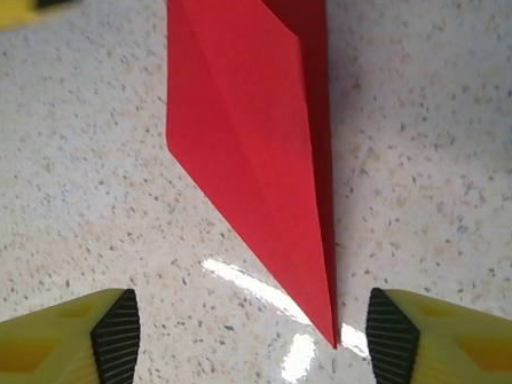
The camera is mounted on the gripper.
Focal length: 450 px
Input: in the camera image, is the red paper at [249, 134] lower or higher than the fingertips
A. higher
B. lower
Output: A
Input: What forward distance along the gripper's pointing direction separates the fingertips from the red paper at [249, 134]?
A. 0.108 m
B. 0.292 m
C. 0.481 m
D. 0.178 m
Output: A
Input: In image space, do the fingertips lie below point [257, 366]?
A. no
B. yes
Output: A
